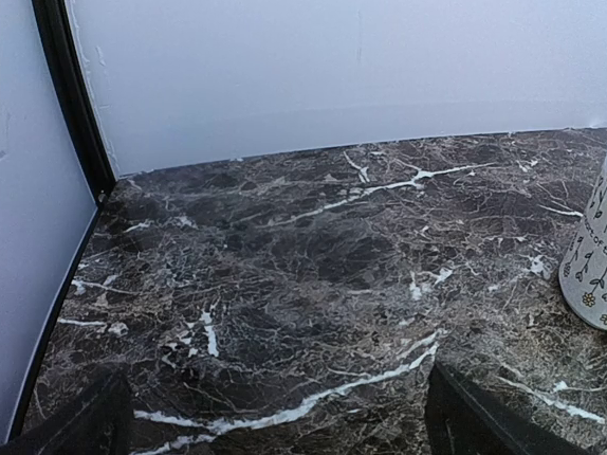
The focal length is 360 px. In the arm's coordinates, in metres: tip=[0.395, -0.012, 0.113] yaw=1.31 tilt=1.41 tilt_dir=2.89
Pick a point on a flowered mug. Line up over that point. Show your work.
Flowered mug: at (582, 280)
Spot straight below the gripper: below the image
Error right in the image ≈ 0.207 m
Error up in the image ≈ 0.075 m
Image right, in the arm's axes = (cos(yaw), sin(yaw)) = (cos(1.31), sin(1.31)) = (0.258, 0.966)
Image up, in the arm's axes = (-sin(yaw), cos(yaw)) = (-0.966, 0.258)
Move = error right × image right + error up × image up = 0.207 × (0.258, 0.966) + 0.075 × (-0.966, 0.258) = (-0.019, 0.219) m
Target = tip + move = (0.395, -0.012) + (-0.019, 0.219) = (0.376, 0.207) m
Length of the move = √((-0.019)² + 0.219²) = 0.220 m
Lined up before the move (within 0.02 m)? 0.220 ≥ 0.02, so no
